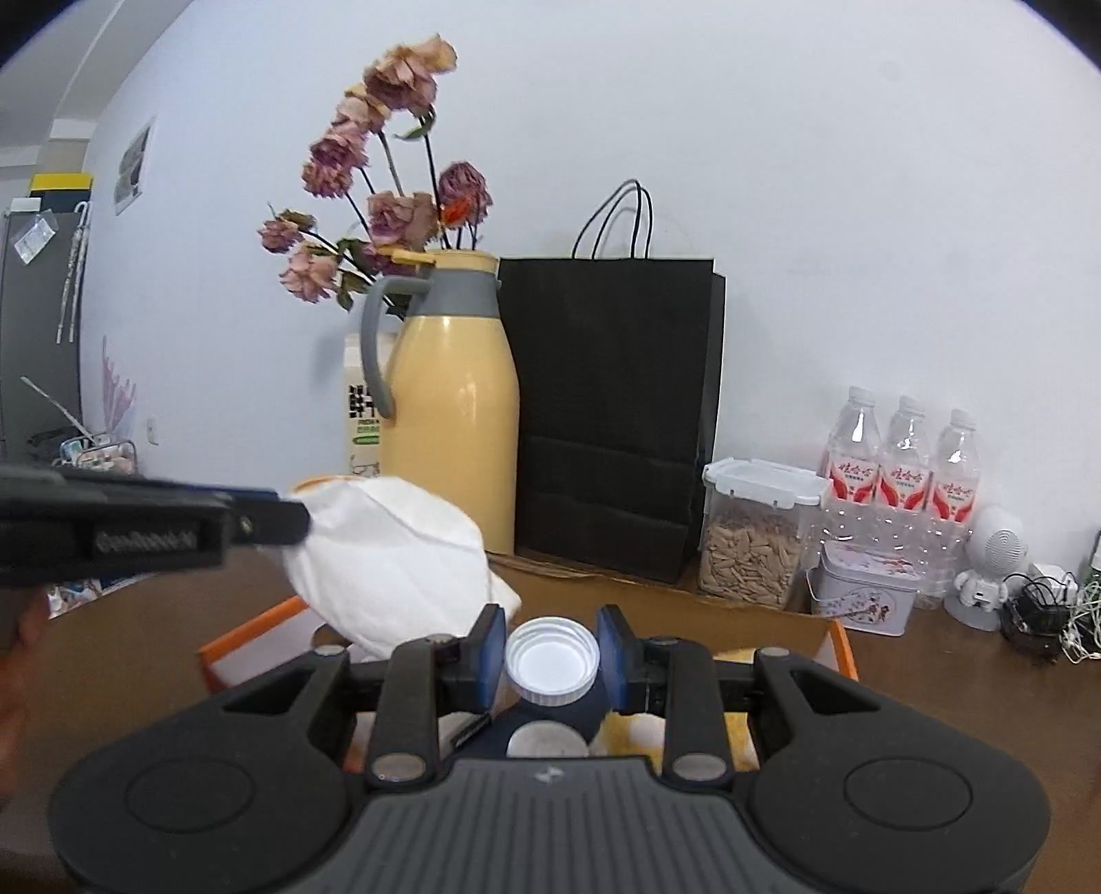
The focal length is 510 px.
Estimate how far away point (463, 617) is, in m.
0.203
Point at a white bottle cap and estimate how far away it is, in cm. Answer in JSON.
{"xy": [552, 659], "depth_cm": 12.8}
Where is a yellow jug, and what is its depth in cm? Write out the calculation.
Position in the image: (445, 395)
Edges: (379, 414), (518, 390)
Apparent size = √((518 - 379)² + (414 - 390)²) = 141 px
Actual size ≈ 13.1 cm
Distance from the camera = focal length × actual size / apparent size = 510 × 13.1 / 141 = 47.4 cm
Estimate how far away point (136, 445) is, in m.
1.350
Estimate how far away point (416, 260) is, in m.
0.409
